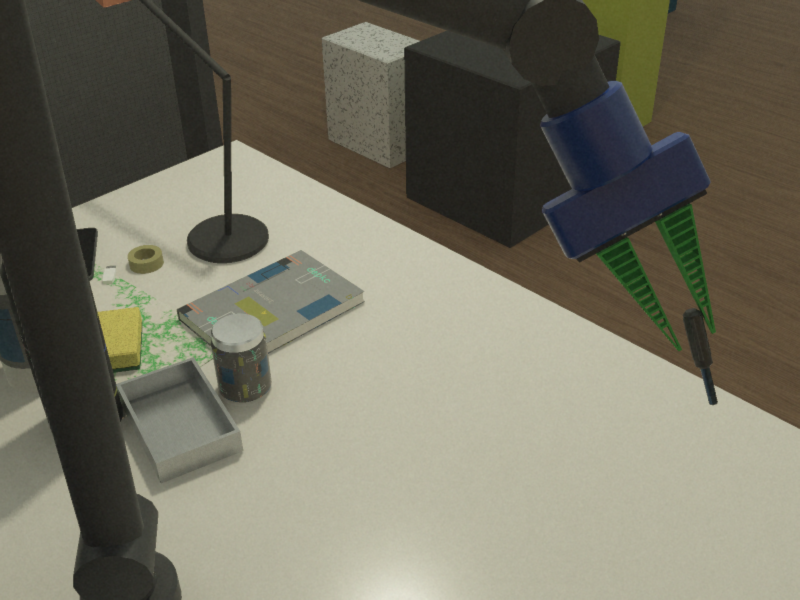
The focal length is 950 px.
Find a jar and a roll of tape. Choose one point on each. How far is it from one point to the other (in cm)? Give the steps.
Jar: at (240, 358), depth: about 115.3 cm
Roll of tape: at (150, 257), depth: about 147.1 cm
Gap across the image: about 23.6 cm
Depth gap = 147.1 - 115.3 = 31.8 cm
Distance = sqrt(gap across the image^2 + depth gap^2) = sqrt(23.6^2 + 31.8^2) = 39.6 cm
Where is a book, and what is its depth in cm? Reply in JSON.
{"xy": [277, 300], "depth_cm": 134.2}
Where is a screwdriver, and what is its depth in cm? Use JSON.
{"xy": [700, 349], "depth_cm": 84.8}
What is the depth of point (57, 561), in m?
1.007
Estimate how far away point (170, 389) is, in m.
1.217
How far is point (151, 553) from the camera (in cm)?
89.0
